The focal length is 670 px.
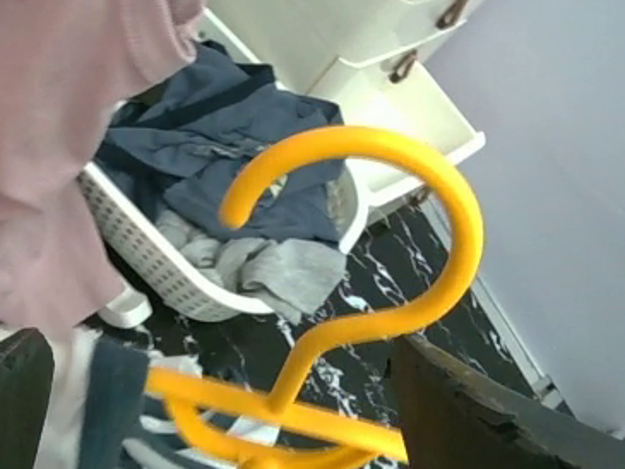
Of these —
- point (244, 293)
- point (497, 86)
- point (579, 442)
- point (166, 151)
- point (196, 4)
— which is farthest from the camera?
point (497, 86)

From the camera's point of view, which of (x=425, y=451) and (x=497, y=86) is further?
(x=497, y=86)

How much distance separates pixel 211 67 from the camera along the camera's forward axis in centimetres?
60.1

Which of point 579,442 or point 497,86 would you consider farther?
point 497,86

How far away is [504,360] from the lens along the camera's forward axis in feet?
2.555

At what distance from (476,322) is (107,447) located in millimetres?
651

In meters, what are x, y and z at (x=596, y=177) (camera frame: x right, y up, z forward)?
(0.317, 0.064, 0.794)

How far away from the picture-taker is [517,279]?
0.886 metres

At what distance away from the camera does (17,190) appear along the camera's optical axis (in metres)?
0.369

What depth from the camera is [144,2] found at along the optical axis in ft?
0.943

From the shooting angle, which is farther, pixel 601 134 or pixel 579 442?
pixel 601 134

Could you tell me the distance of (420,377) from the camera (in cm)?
13.0

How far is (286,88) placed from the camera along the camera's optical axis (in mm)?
660

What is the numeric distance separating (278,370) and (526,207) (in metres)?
0.421

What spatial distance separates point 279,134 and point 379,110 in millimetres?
293

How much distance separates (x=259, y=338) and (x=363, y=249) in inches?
7.45

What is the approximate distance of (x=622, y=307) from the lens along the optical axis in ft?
2.653

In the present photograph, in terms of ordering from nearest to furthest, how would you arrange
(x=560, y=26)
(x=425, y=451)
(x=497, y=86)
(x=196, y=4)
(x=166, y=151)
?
(x=425, y=451)
(x=196, y=4)
(x=166, y=151)
(x=560, y=26)
(x=497, y=86)

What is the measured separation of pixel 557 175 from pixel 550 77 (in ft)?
0.369

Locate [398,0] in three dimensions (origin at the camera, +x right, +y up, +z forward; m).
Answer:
(0.069, 0.193, 0.571)

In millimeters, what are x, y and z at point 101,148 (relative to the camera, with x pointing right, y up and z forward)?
(-174, 72, 538)

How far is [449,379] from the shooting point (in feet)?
0.381

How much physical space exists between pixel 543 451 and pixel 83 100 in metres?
0.303
